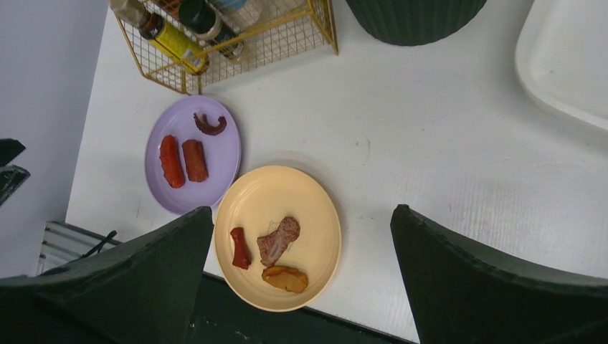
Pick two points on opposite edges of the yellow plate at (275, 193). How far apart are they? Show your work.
Real size ≈ 19.8 cm
Opposite edges: (277, 166), (277, 311)
Size in the image = 311 − 166 = 145 px
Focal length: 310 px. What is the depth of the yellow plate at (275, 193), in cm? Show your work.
Depth = focal length × real size ÷ size in the image = 310 × 19.8 ÷ 145 = 42.3 cm
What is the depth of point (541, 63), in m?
0.348
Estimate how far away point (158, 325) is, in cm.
9.4
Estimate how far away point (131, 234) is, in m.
0.574
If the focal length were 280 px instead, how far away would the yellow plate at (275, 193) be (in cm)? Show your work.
Depth = focal length × real size ÷ size in the image = 280 × 19.8 ÷ 145 = 38.2 cm
